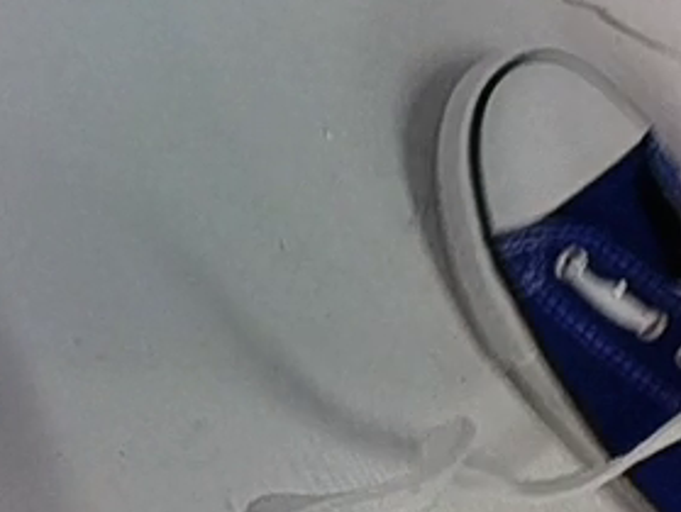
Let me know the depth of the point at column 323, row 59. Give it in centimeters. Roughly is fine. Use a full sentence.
The z-distance from the camera to the point at column 323, row 59 is 30 centimeters.
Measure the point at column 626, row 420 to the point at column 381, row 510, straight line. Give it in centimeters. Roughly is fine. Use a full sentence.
The estimated distance from the point at column 381, row 510 to the point at column 626, row 420 is 9 centimeters.
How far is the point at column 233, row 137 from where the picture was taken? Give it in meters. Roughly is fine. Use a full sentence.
The point at column 233, row 137 lies at roughly 0.28 meters from the camera.
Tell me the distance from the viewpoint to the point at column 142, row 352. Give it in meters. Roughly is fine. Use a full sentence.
The point at column 142, row 352 has a depth from the camera of 0.26 meters.
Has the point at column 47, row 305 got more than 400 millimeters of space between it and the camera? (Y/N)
N
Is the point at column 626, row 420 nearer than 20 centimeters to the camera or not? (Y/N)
N
